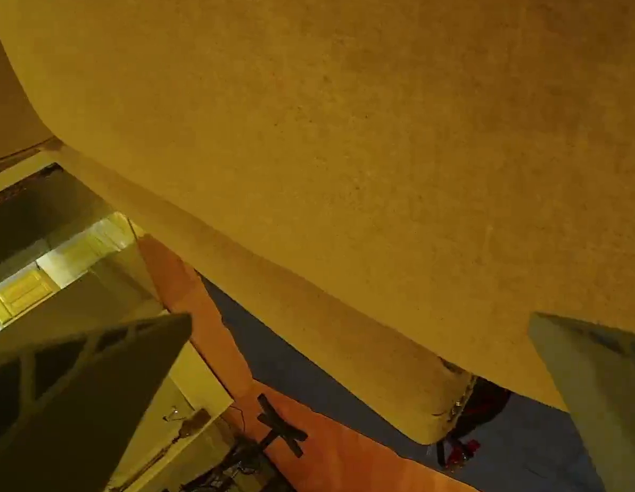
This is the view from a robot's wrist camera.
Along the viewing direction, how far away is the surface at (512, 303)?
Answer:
Roughly 23.3 cm from the viewpoint.
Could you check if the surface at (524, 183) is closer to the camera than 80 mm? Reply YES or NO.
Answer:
NO.
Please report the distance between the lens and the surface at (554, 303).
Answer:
Its depth is about 21.8 cm.
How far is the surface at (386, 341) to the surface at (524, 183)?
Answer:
About 27.3 cm, straight-line.
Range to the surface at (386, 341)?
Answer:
43.8 cm.
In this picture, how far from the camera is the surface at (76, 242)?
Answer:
Close to 393.4 cm.
